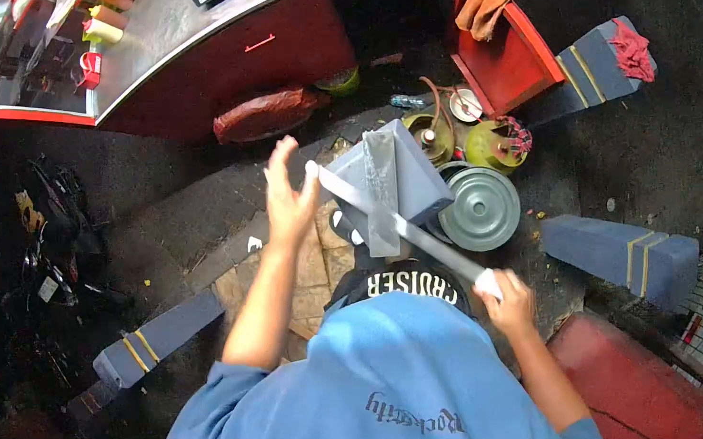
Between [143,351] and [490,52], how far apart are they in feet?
5.711

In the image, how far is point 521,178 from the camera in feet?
4.176

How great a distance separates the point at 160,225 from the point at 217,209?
559mm

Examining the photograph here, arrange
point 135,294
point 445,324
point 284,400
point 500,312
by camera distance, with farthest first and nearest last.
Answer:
point 135,294 → point 500,312 → point 445,324 → point 284,400

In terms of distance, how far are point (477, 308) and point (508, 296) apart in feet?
0.462

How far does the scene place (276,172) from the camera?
0.438m

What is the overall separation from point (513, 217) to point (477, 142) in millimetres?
349

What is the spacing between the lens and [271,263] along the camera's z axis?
0.427 meters

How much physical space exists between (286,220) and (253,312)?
15.0cm

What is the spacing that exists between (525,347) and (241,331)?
1.529ft

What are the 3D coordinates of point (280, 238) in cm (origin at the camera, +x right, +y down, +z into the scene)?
(-10.6, 2.8, 43.2)

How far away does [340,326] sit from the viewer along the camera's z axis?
439mm

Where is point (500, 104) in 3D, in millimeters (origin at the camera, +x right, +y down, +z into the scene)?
(577, -453, 974)

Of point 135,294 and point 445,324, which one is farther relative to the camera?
point 135,294

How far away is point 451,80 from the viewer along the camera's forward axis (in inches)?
54.04

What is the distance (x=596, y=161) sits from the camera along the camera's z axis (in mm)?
1366

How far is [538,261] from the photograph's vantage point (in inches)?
50.21

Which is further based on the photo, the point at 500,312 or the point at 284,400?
the point at 500,312

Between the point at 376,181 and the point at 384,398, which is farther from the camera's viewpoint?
the point at 376,181

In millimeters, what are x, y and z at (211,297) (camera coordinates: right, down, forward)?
(-806, 445, 1516)

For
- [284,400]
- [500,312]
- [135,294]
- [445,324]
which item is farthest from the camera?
[135,294]

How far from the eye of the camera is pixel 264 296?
417 millimetres

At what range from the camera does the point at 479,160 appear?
1106 millimetres
